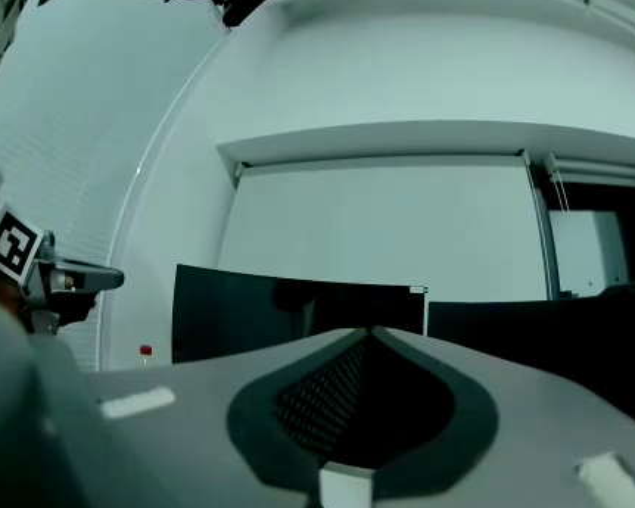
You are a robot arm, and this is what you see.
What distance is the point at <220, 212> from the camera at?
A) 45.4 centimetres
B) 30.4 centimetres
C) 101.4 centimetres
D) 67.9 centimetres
C
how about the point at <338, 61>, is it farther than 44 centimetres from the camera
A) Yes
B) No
A
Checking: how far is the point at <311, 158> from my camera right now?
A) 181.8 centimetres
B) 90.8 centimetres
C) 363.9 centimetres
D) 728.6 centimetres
B
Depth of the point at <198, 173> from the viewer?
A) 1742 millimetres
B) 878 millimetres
B
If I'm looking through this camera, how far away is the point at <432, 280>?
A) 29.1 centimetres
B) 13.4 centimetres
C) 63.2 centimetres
C
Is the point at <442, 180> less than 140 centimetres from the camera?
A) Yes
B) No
A
